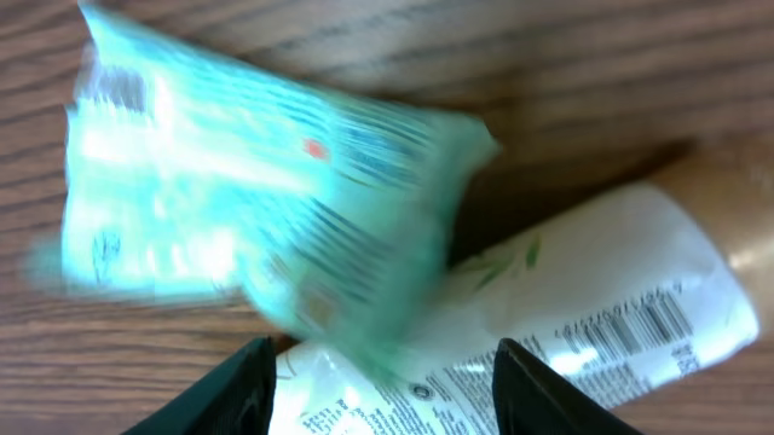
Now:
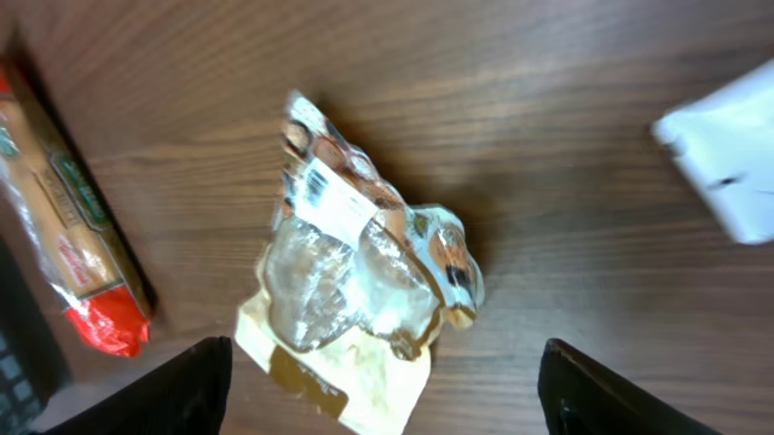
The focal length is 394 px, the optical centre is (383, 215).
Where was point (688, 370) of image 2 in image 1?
out of view
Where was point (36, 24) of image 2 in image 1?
out of view
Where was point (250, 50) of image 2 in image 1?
out of view
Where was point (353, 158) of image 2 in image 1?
out of view
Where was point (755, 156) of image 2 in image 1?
out of view
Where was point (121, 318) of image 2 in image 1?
out of view
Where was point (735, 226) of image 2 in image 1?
out of view
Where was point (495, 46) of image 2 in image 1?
[43, 300]
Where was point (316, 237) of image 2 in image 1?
out of view
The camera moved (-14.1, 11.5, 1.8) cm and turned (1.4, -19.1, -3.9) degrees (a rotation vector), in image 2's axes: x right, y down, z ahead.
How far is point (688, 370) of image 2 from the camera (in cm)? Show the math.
In image 1: out of view, so can't triangulate
Depth ≈ 19.5 cm
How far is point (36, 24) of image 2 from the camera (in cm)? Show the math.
In image 1: out of view, so can't triangulate
Depth ≈ 33.1 cm
